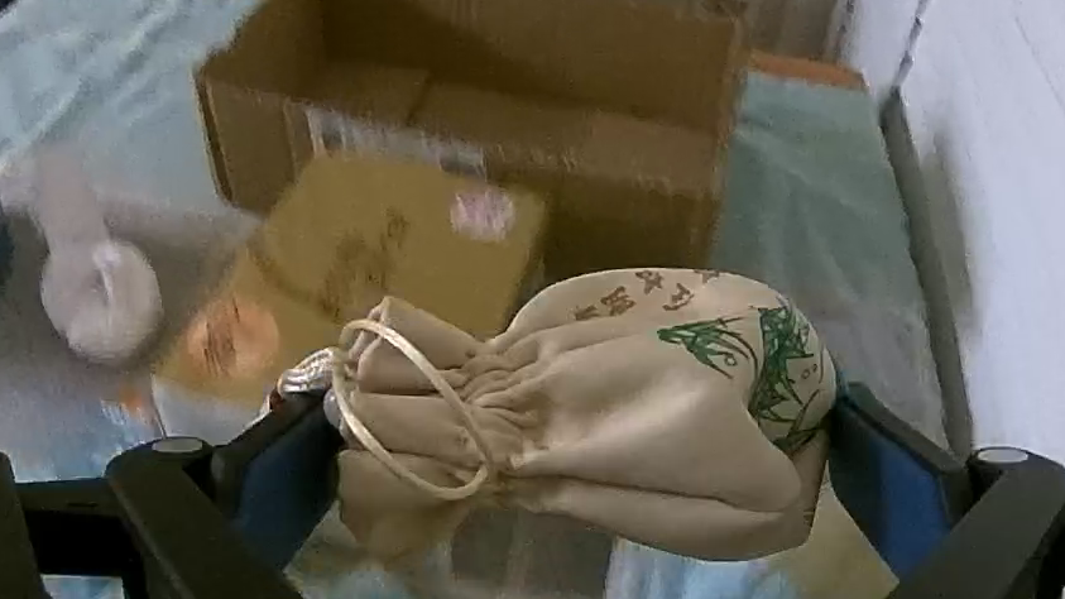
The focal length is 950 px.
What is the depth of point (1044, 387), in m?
0.306
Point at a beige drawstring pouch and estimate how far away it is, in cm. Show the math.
Position in the image: (658, 410)
Edges: (332, 413), (825, 415)
Apparent span = √((825 - 332)² + (415 - 413)²) = 493 px
Real span ≈ 6.5 cm
Depth = focal length · real span / apparent span = 950 · 6.5 / 493 = 12.5 cm
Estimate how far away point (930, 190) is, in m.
0.487
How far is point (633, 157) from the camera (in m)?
0.462
